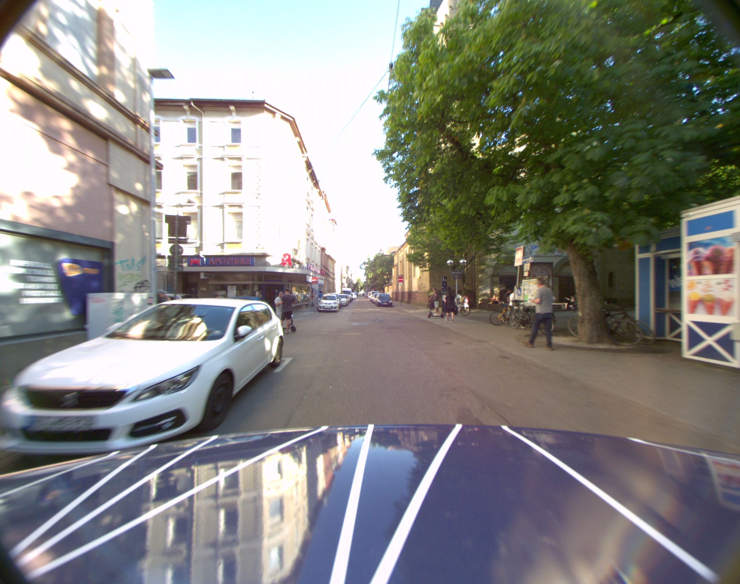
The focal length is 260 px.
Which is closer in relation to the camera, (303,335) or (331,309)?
(303,335)

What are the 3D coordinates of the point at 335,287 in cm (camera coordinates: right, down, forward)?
(-739, -159, 5342)

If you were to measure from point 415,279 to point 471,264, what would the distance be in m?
9.66

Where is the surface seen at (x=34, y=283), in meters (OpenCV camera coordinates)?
(-5.90, -0.21, 4.55)

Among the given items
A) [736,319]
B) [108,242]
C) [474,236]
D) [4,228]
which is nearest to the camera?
[4,228]

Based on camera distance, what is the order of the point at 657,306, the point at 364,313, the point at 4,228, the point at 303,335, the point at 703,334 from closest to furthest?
1. the point at 4,228
2. the point at 703,334
3. the point at 657,306
4. the point at 303,335
5. the point at 364,313

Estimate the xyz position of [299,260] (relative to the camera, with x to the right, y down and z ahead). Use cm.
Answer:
(-647, -313, 2343)

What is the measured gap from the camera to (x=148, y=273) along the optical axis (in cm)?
648

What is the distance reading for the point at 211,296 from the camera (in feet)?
61.4

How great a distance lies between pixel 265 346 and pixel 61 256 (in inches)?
170

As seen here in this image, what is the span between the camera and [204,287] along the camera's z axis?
18.6 metres

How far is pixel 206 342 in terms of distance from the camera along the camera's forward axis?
3.54 metres

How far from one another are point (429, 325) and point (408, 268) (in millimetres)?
22118

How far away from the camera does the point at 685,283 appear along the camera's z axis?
517cm

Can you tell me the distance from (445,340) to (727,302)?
5973 mm

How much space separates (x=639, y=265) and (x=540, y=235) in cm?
347

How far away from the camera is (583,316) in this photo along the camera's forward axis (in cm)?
736

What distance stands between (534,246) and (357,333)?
698 centimetres

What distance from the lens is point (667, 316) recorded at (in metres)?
7.17

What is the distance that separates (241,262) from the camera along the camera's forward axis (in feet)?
56.5

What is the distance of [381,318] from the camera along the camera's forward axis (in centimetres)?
1708
